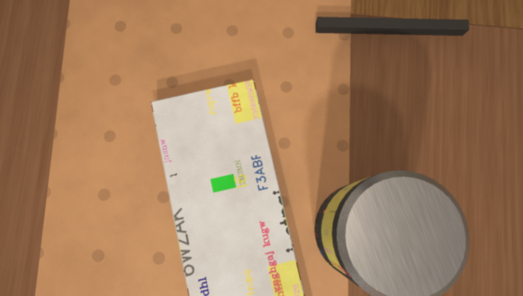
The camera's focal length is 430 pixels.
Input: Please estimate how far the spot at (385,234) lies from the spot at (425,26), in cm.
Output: Around 20.5 centimetres.
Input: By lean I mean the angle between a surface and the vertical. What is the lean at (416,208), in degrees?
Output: Around 90 deg.
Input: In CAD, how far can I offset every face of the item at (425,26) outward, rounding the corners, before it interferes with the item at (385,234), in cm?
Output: Around 12.9 centimetres.
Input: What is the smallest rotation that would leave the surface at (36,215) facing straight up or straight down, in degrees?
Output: Around 0 deg.
